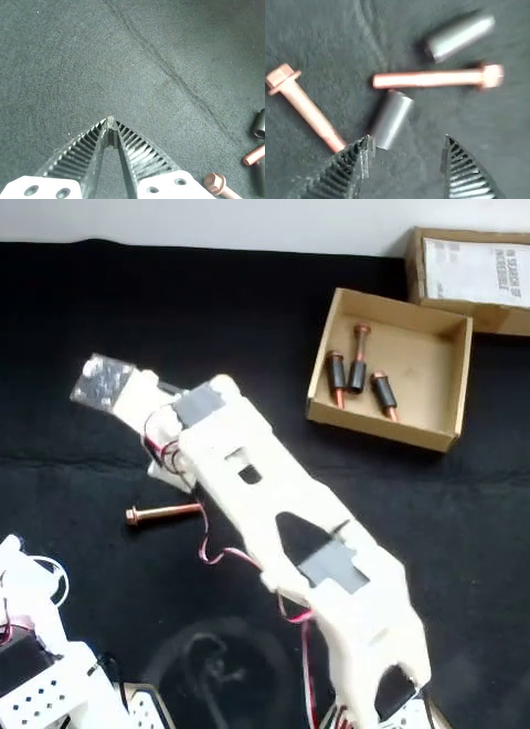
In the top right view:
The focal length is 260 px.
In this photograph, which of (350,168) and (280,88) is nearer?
(350,168)

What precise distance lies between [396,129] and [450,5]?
98 millimetres

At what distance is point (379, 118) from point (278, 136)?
71 mm

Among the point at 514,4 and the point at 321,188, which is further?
the point at 514,4

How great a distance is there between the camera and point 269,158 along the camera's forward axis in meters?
0.177

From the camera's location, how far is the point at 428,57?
19.3 centimetres

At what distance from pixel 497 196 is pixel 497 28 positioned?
149mm

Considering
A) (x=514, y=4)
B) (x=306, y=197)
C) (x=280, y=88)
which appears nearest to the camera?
(x=306, y=197)

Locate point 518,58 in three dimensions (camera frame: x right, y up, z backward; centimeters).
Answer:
(9.5, 3.2, -20.9)

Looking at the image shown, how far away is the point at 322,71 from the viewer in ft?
0.581

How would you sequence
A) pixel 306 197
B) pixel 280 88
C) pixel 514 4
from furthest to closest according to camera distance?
pixel 514 4
pixel 280 88
pixel 306 197

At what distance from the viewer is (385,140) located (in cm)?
17.7

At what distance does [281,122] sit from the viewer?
0.175 metres

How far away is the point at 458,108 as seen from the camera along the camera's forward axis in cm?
20.4

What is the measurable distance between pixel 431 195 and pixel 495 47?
12.6 cm

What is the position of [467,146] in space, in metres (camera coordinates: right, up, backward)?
(0.055, -0.037, -0.210)

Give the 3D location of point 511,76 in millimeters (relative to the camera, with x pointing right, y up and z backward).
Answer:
(90, 18, -210)

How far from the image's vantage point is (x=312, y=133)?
0.181 metres

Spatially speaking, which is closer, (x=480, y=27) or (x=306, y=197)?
(x=306, y=197)

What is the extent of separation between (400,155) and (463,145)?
0.051 m

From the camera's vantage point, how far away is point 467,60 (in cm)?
20.0

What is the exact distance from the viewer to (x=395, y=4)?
18.3 centimetres

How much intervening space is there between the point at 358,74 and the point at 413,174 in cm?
8.9
